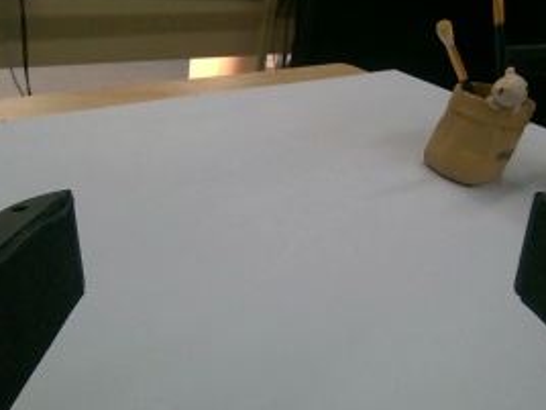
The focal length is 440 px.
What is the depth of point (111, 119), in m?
0.410
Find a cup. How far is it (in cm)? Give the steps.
Position in the image: (473, 141)
Edges: (454, 180), (491, 106)
Apparent size = √((491 − 454)² + (180 − 106)²) = 83 px
Actual size ≈ 7.2 cm
Depth = focal length × actual size ÷ apparent size = 440 × 7.2 ÷ 83 = 38.2 cm
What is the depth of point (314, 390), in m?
0.203
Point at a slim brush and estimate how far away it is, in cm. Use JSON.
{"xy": [461, 70], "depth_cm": 39.8}
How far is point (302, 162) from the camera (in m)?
0.400
